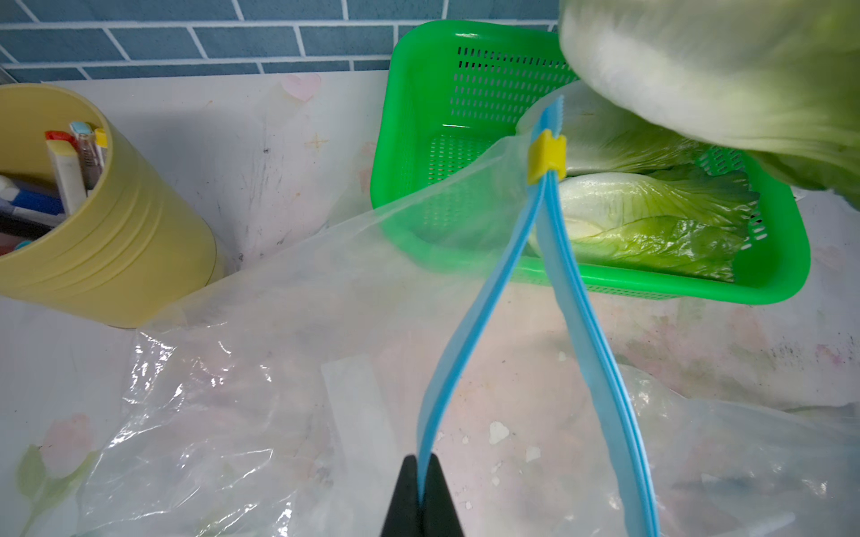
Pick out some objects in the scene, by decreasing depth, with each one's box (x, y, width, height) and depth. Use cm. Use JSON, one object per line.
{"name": "green plastic basket", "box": [370, 21, 440, 283], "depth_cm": 35.2}
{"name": "green cabbage", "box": [559, 165, 199, 116], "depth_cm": 24.6}
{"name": "pen", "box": [95, 128, 13, 43], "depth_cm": 19.0}
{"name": "yellow cup", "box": [0, 84, 224, 244], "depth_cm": 19.0}
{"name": "pen", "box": [70, 121, 31, 68], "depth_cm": 18.5}
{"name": "pen", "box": [46, 140, 40, 77], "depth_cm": 18.2}

